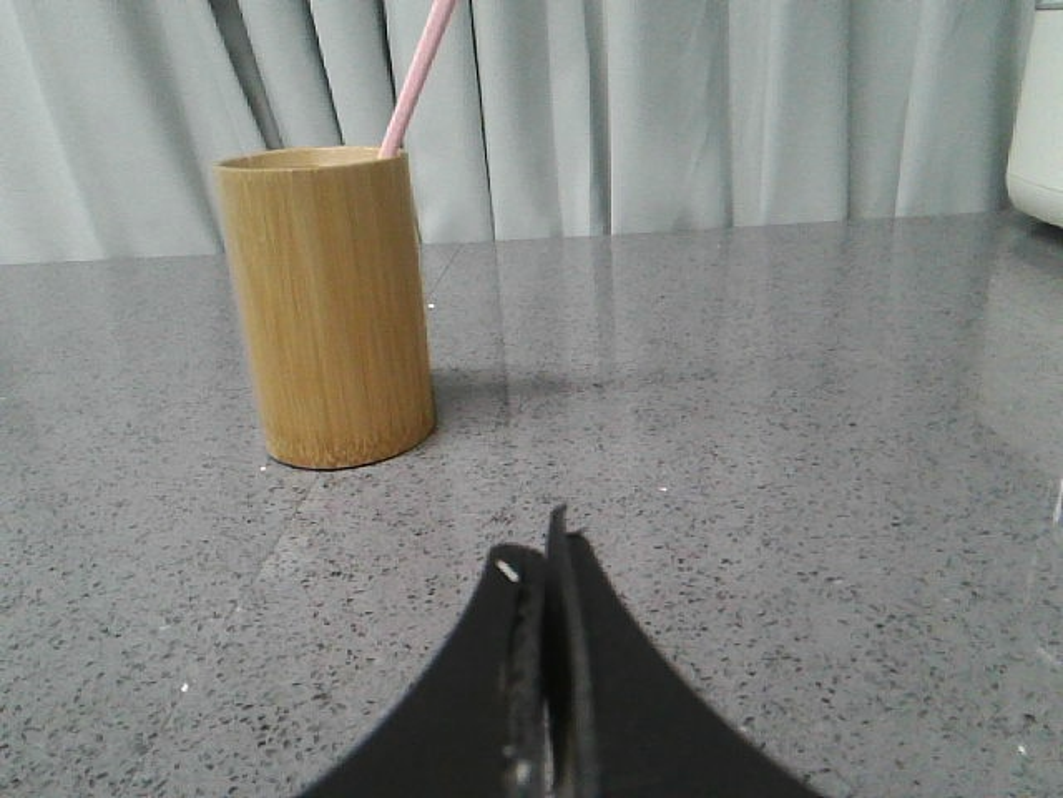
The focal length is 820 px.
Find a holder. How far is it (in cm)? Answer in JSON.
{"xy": [328, 306], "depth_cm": 33.6}
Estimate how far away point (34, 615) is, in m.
0.282
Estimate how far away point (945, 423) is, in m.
0.367
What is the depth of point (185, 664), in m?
0.254
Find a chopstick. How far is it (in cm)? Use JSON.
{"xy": [416, 75], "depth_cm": 33.5}
